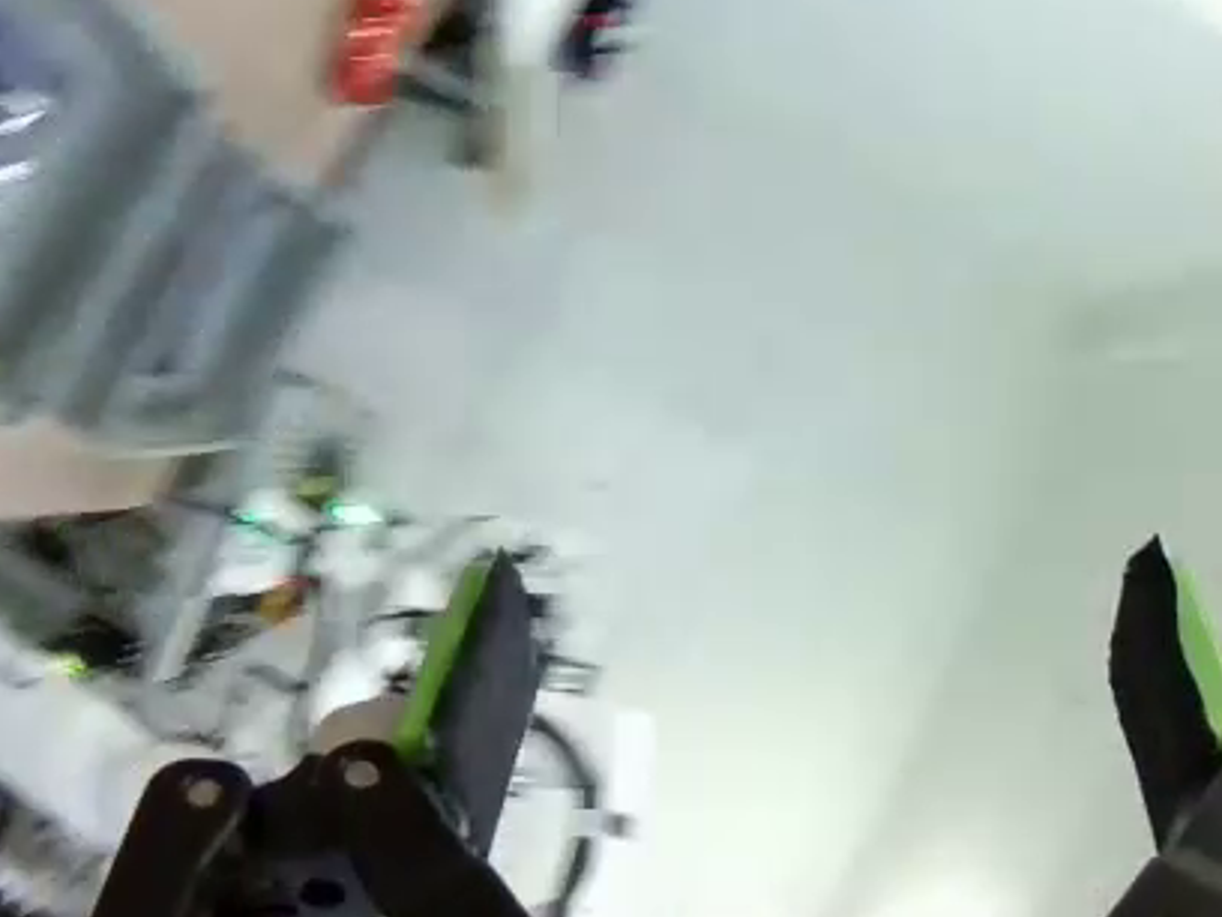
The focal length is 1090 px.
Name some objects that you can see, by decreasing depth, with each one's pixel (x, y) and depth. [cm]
- orange object: [277, 606]; 204.5 cm
- gray plastic bin: [190, 364]; 85.2 cm

